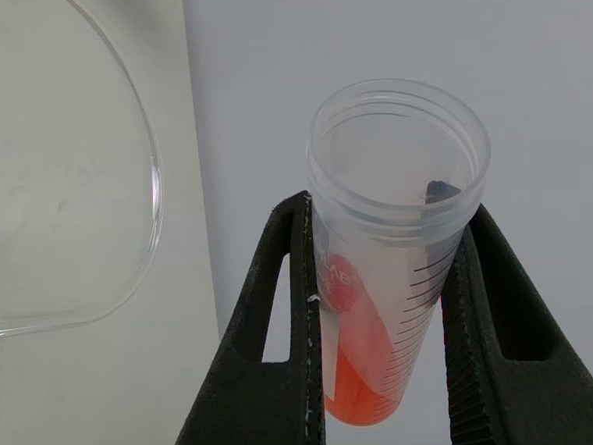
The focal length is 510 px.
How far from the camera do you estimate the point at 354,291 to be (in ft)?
0.282

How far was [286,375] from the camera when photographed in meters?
0.064

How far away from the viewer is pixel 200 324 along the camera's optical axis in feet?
1.208

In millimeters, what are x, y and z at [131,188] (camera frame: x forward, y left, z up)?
(317, 100, 21)

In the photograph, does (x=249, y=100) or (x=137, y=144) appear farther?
(x=249, y=100)

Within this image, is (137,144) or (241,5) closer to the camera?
(137,144)

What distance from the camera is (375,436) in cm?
36.7

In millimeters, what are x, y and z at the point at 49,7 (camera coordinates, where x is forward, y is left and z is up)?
(273, 128, 112)

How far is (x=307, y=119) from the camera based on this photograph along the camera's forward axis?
1.278 ft

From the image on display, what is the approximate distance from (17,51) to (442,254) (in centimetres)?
24.3

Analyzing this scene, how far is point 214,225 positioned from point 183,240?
50 mm

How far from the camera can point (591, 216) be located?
1.069 ft

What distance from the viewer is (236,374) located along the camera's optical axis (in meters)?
0.064

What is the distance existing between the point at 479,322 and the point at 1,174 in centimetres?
22.4

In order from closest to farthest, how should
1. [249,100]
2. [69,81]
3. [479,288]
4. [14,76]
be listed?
1. [479,288]
2. [14,76]
3. [69,81]
4. [249,100]

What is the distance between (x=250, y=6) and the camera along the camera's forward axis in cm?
40.5

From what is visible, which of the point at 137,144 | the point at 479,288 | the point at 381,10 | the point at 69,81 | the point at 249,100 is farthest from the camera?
the point at 249,100

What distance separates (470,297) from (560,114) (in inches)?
12.31

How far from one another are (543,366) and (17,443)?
0.224 metres

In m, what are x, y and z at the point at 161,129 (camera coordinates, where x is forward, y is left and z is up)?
(0.361, 0.093, 0.064)

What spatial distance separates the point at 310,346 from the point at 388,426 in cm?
33.0

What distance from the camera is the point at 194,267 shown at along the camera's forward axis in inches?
14.70
